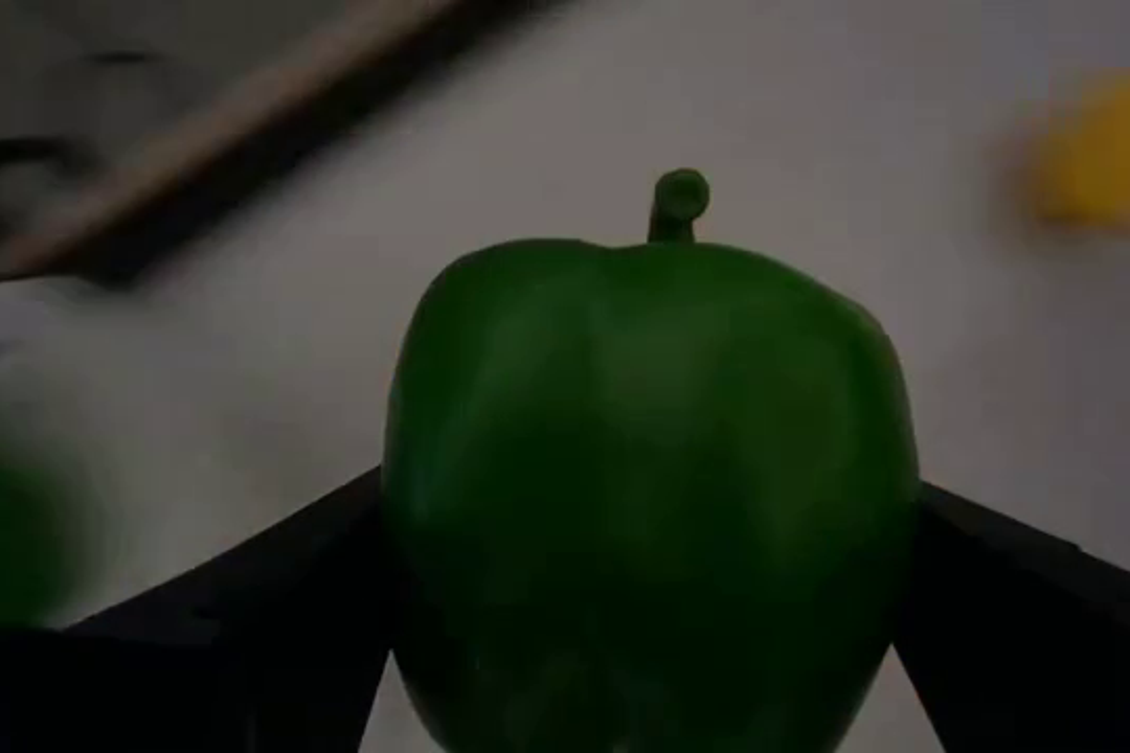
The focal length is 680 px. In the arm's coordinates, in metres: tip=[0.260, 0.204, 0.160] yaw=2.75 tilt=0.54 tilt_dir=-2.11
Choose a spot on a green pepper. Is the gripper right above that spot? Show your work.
Green pepper: pixel (651, 471)
Where the gripper would land: (647, 501)
Error right in the image: about -0.006 m
Error up in the image: about 0.003 m
Image right, in the arm's axes = (cos(yaw), sin(yaw)) = (cos(2.75), sin(2.75)) = (-0.924, 0.382)
Image up, in the arm's axes = (-sin(yaw), cos(yaw)) = (-0.382, -0.924)
Move = error right * image right + error up * image up = -0.006 * (-0.924, 0.382) + 0.003 * (-0.382, -0.924) = (0.004, -0.005) m
Target = tip + move = (0.260, 0.204) + (0.004, -0.005) = (0.264, 0.199) m
Length of the move = sqrt(0.004^2 + (-0.005)^2) = 0.006 m
Lined up (within 0.02 m)? 0.006 < 0.02, so yes
